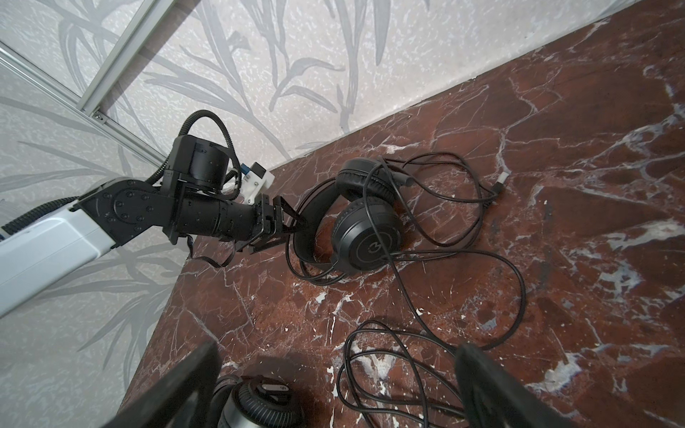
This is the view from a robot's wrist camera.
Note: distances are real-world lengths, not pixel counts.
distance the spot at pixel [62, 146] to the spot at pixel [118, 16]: 36.9 centimeters
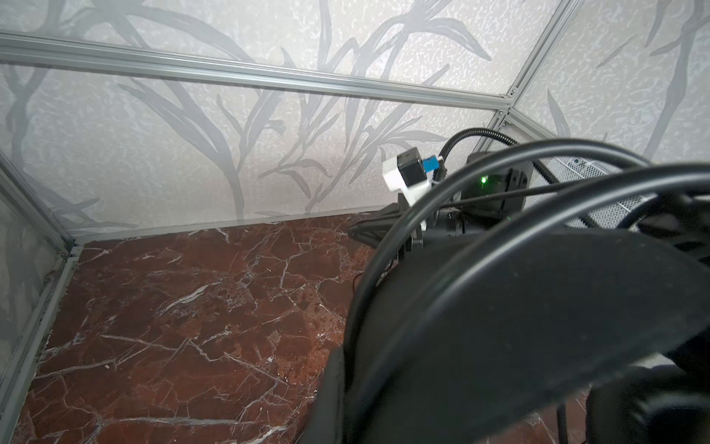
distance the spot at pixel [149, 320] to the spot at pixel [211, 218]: 28.3 centimeters
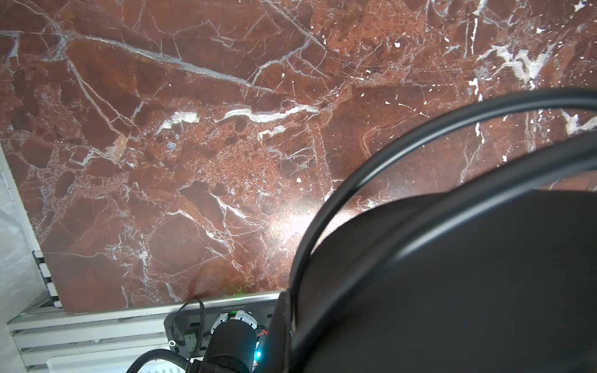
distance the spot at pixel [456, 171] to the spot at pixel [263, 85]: 27.3 centimeters
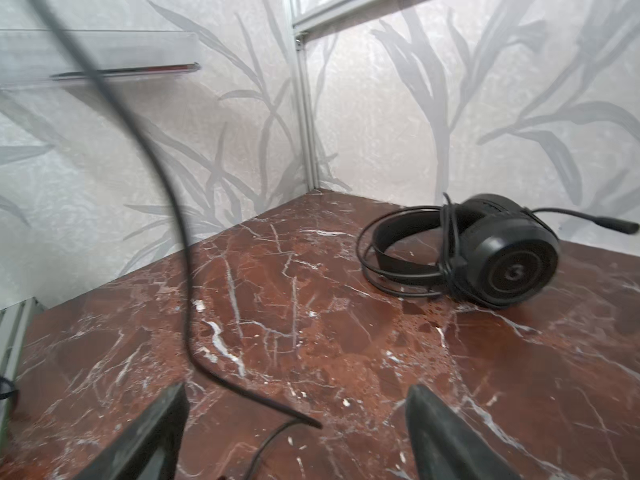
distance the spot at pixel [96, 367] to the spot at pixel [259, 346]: 22.0 centimeters
